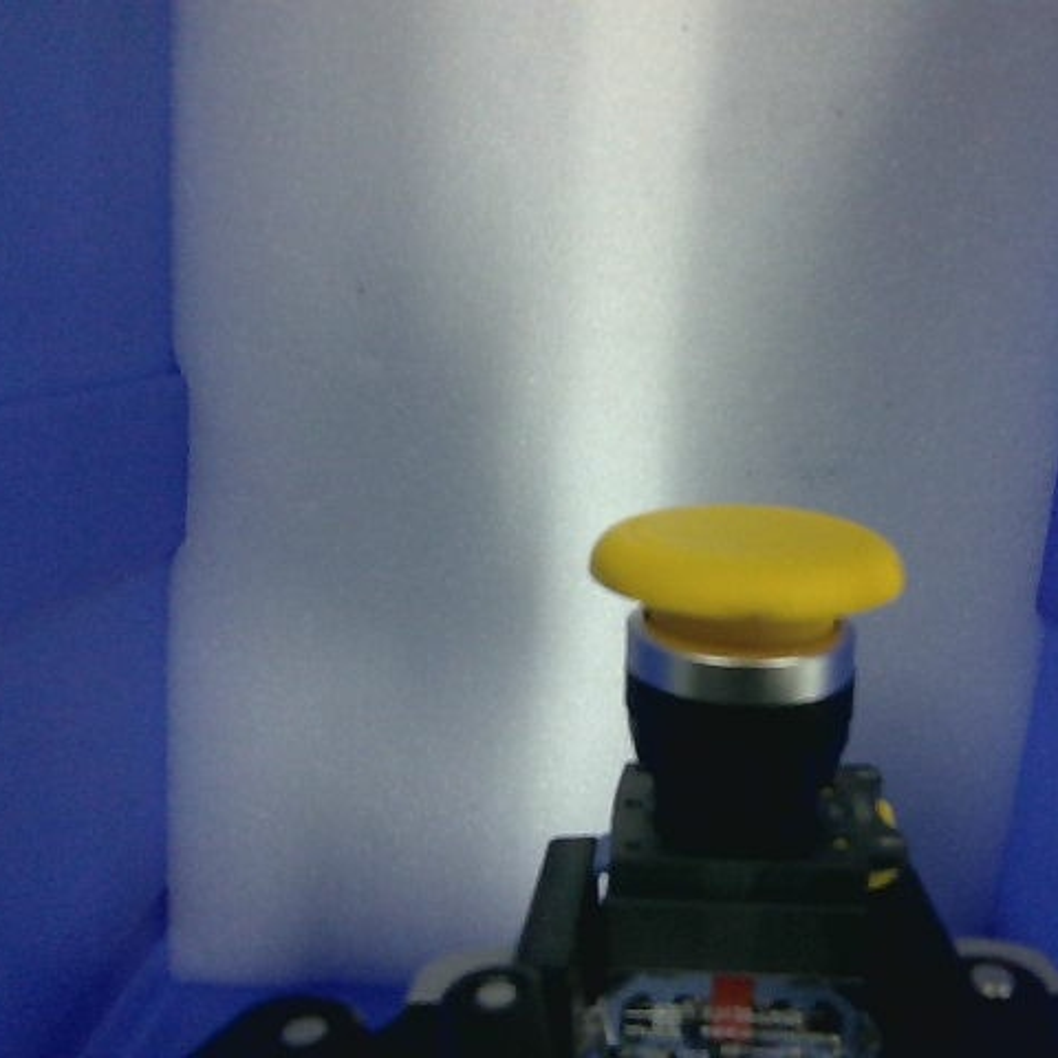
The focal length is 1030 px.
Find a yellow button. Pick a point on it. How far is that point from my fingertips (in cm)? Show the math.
Where the fingertips would meet: pixel (719, 898), depth ~ 16.0 cm
Yellow button: pixel (735, 578), depth ~ 13.3 cm
Ahead = object depth - fingertip depth = 13.3 - 16.0 = -2.7 cm
Right of the fingertips ~ 0.0 cm
Down from the fingertips ~ -5.1 cm
Straight-line distance = sqrt(ahead**2 + right**2 + down**2) = sqrt((-2.7)**2 + 0.0**2 + (-5.1)**2) = 5.8 cm
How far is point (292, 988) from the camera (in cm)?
22.1
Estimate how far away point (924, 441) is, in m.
0.20
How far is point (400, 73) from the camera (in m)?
0.19
